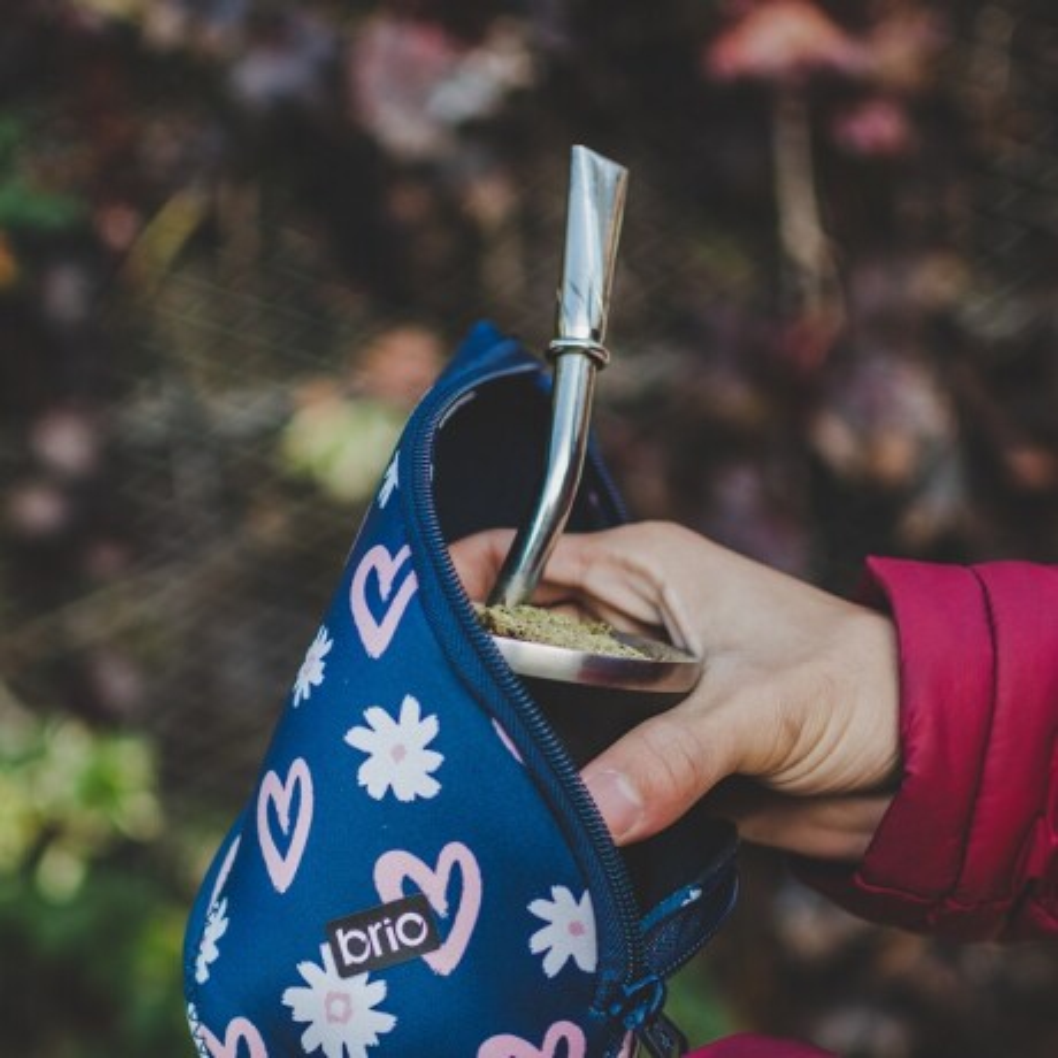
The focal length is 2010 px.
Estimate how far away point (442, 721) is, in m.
0.516
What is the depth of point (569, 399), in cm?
56.1
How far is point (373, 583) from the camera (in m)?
0.541
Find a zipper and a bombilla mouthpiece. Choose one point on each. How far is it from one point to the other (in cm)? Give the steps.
Zipper: pixel (537, 723), depth: about 50.9 cm
Bombilla mouthpiece: pixel (589, 247), depth: about 55.5 cm
Offset across the image: about 12.8 cm
Depth offset = 55.5 - 50.9 = 4.6 cm
Total distance = sqrt(offset across the image^2 + depth offset^2) = sqrt(12.8^2 + 4.6^2) = 13.6 cm
